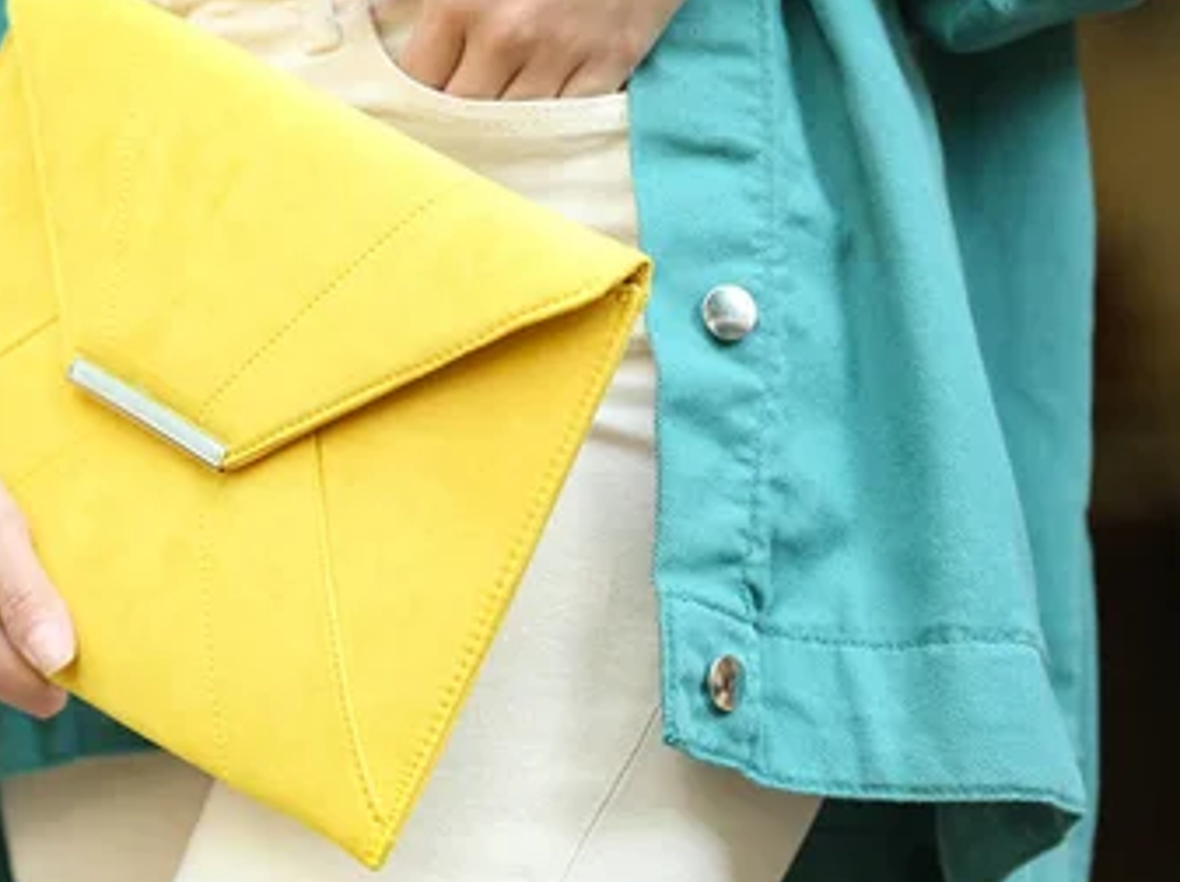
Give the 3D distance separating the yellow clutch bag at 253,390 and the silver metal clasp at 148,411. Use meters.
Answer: around 0.050 m
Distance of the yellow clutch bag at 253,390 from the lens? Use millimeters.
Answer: around 1473 mm
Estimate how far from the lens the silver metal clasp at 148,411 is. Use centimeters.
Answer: around 150.4 cm
